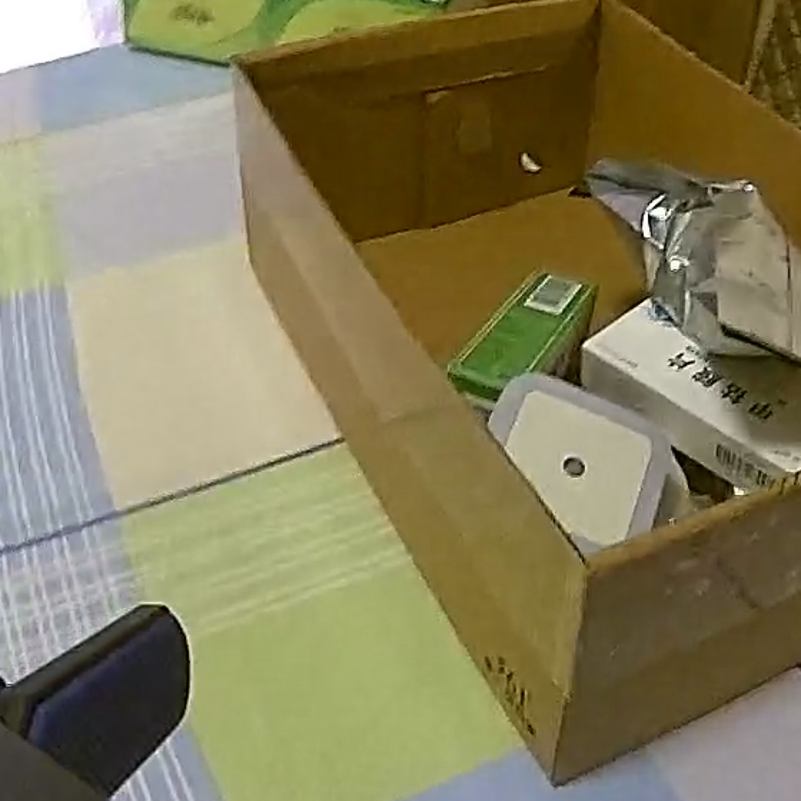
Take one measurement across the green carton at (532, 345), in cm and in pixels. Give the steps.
Actual span ≈ 3.8 cm
Edges: (497, 312), (561, 372)
Span in the image = √((561 - 497)² + (372 - 312)²) = 88 px
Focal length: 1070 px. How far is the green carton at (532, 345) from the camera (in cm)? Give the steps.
Distance from the camera = focal length × actual span / span in the image = 1070 × 3.8 / 88 = 46.2 cm
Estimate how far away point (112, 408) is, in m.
0.48
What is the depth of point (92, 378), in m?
0.50
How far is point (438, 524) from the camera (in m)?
0.38
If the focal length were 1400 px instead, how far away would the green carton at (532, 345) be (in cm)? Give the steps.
Distance from the camera = focal length × actual span / span in the image = 1400 × 3.8 / 88 = 60.5 cm
